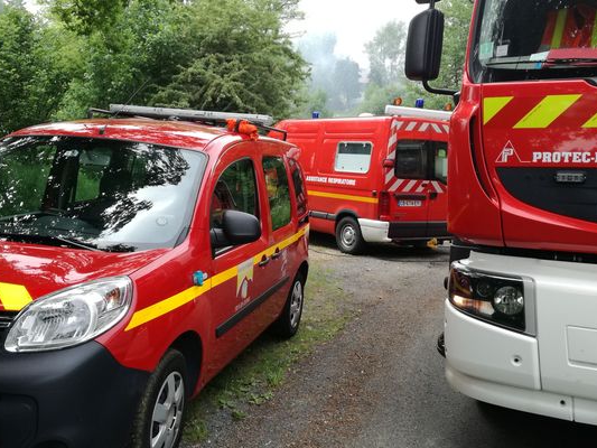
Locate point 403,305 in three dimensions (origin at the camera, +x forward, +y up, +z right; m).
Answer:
(6.44, -0.94, 1.22)

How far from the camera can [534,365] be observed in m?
2.61

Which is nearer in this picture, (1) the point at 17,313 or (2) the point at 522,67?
(1) the point at 17,313

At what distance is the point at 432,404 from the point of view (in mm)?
3791

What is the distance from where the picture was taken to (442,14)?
3297 millimetres

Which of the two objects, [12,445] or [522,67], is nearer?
[12,445]

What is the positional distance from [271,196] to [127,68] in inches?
456

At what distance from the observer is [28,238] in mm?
2900

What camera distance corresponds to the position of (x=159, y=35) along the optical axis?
14.5 meters

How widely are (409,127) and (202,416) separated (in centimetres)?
690

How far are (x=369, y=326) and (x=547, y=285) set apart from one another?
3079mm

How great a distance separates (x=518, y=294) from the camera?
2686 millimetres

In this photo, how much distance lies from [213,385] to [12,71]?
11145 mm

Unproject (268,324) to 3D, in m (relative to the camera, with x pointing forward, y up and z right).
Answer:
(4.43, -0.80, -0.24)

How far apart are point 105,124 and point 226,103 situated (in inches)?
520

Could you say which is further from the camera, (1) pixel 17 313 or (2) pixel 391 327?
(2) pixel 391 327

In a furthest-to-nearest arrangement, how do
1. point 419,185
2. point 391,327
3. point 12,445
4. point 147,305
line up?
point 419,185 > point 391,327 > point 147,305 > point 12,445

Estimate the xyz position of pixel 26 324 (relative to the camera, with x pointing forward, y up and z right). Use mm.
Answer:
(2205, -397, -1076)

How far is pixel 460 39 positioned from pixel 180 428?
58.2 ft

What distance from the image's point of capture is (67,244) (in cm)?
283

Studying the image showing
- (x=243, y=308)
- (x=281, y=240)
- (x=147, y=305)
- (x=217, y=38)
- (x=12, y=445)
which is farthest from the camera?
(x=217, y=38)

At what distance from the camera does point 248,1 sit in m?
18.6

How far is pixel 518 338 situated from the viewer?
8.66ft
